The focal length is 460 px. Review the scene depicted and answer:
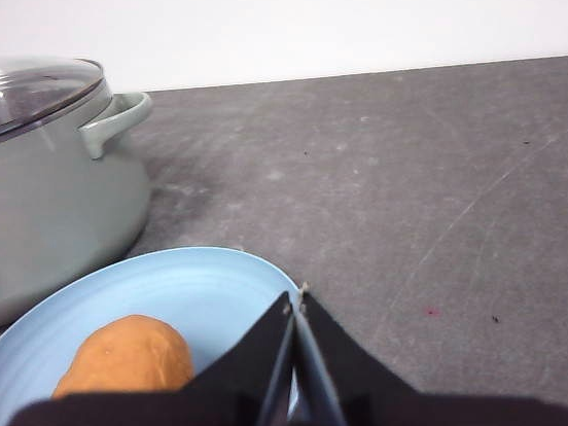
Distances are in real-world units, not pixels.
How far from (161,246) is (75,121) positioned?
0.13m

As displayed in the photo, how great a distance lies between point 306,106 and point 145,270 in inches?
14.92

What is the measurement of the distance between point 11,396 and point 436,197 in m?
0.34

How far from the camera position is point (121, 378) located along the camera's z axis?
212 millimetres

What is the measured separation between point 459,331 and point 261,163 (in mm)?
303

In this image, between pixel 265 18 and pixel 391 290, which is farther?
pixel 265 18

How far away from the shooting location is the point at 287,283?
0.30 metres

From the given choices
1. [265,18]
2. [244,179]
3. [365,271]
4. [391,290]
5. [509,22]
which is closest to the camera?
[391,290]

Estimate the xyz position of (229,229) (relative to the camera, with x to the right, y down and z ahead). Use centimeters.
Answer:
(-4.8, 1.5, 41.0)

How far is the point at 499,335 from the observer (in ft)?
0.87

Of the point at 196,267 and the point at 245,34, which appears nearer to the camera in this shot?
the point at 196,267

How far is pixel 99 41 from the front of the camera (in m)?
0.79

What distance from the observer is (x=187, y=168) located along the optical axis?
1.753ft

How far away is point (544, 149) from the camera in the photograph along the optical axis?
436 millimetres

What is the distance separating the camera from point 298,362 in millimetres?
112

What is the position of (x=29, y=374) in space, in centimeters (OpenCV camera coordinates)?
(-15.6, 9.9, 29.0)

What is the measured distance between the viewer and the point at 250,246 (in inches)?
15.10

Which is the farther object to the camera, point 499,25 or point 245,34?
point 245,34

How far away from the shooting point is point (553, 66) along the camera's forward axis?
0.62 m

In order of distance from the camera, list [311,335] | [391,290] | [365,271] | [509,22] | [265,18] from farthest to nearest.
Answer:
[265,18] → [509,22] → [365,271] → [391,290] → [311,335]

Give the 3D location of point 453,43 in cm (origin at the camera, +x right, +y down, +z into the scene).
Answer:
(24.7, -24.7, 67.4)

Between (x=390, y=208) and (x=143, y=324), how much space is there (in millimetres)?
233
